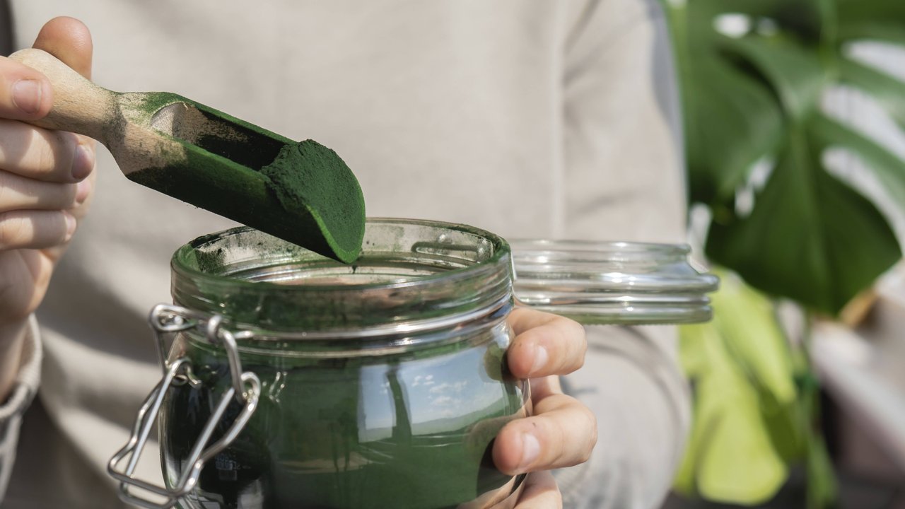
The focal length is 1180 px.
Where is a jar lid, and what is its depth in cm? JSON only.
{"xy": [611, 282], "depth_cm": 37.7}
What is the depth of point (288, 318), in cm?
29.1
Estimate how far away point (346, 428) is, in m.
0.293
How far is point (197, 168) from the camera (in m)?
0.310
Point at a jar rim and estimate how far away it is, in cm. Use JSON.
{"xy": [339, 290], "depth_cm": 28.9}
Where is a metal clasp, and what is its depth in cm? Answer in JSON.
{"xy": [155, 399], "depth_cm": 29.7}
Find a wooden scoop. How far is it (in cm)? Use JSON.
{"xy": [213, 160], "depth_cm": 30.8}
